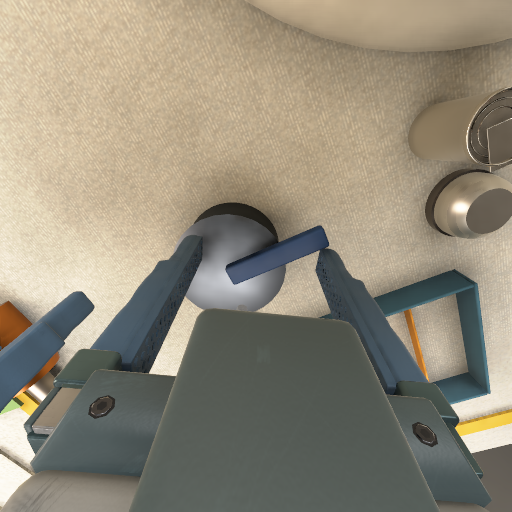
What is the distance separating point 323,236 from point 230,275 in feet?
0.210

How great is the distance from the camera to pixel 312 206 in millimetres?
204

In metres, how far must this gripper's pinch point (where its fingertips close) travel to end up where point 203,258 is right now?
0.038

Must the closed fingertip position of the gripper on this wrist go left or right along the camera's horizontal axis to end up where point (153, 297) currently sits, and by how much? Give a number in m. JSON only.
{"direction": "left", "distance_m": 0.044}

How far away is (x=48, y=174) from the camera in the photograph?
0.194 metres

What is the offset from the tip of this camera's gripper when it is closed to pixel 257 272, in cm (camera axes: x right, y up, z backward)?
(-0.2, -1.2, 0.2)

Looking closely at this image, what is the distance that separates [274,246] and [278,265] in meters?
0.013

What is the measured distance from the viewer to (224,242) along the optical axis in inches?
6.55

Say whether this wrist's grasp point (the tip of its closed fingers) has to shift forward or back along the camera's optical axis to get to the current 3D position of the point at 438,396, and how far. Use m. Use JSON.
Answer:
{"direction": "back", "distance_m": 0.096}

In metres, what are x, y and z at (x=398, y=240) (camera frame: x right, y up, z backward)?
(0.121, 0.013, -0.216)

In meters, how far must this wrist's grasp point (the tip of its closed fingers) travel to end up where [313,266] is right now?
0.076

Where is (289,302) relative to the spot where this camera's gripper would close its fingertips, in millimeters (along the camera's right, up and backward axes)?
(29, -46, -73)

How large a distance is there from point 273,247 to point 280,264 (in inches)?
0.48

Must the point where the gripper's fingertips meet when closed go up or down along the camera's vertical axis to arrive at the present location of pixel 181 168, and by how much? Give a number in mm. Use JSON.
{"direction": "up", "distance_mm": 64}

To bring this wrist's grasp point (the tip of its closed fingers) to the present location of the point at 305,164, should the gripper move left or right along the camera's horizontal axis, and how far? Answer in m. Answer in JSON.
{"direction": "right", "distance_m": 0.034}

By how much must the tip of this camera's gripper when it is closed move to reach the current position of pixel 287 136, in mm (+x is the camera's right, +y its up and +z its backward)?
(20, 84, -15)

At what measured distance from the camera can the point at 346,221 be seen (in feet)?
0.688

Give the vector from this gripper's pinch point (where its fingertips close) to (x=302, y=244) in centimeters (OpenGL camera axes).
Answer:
(2.6, 0.5, 1.0)

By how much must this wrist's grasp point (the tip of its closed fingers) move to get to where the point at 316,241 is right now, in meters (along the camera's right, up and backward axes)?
(0.034, 0.007, 0.011)

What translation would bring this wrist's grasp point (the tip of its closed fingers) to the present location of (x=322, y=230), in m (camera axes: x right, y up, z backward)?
(0.037, 0.014, 0.013)
